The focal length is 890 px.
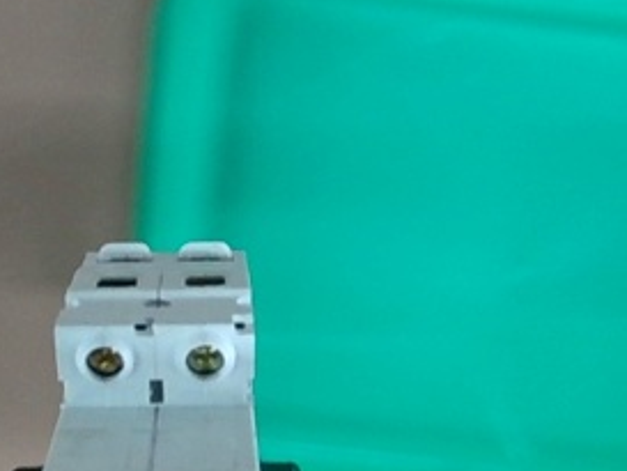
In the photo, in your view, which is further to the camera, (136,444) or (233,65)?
(233,65)

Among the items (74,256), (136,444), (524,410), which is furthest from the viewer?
(524,410)

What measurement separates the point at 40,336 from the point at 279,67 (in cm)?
16.6

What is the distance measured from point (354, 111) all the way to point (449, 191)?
0.054 metres

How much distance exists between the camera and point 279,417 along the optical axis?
1.403ft

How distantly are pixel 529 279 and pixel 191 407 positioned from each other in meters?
0.269

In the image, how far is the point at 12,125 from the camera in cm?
36.0

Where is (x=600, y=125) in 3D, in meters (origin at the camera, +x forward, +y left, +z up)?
(0.378, -0.117, 0.046)

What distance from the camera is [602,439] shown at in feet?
1.452

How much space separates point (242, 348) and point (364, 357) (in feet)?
0.849

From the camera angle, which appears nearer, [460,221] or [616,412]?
[460,221]

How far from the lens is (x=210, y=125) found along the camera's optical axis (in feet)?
1.199

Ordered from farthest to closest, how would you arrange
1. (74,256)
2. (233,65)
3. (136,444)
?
(74,256) > (233,65) > (136,444)

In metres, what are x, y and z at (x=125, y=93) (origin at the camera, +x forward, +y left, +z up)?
(0.358, 0.078, 0.059)

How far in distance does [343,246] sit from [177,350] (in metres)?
0.236

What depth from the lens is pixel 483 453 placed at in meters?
0.442

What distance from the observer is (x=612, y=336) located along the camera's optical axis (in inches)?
16.53

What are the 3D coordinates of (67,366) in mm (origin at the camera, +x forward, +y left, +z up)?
(159, 45, -24)

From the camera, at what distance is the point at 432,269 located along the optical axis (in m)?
0.400

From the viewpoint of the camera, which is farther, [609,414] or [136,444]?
[609,414]

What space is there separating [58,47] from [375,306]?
17.8 centimetres

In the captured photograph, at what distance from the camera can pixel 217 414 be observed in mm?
162

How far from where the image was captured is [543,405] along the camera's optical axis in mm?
433
